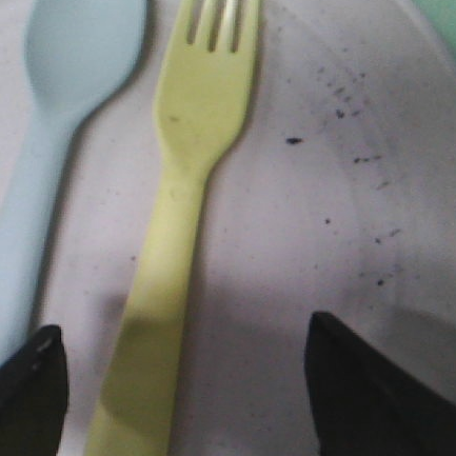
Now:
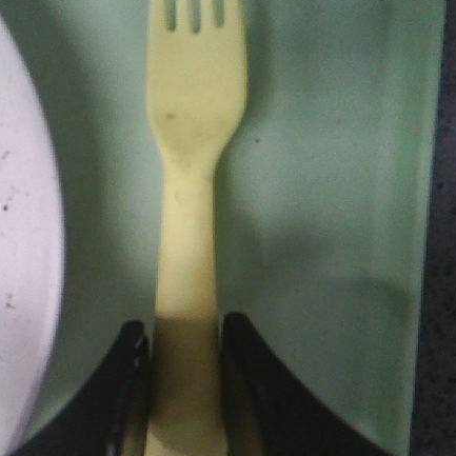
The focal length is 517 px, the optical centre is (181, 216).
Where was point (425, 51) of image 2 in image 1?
out of view
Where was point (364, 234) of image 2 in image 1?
out of view
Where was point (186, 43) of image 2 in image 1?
moved
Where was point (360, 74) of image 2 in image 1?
out of view
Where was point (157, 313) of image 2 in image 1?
moved
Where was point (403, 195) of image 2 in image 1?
out of view
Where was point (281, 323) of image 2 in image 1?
out of view
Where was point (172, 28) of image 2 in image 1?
moved
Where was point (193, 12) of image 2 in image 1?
moved
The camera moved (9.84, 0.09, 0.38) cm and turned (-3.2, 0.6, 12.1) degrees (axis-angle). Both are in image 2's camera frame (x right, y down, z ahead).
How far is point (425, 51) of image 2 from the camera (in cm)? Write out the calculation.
Same point in image 1: out of view, so can't triangulate
Estimated depth: about 12.5 cm
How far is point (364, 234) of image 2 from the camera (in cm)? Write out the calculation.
Same point in image 1: out of view, so can't triangulate
Estimated depth: about 13.2 cm
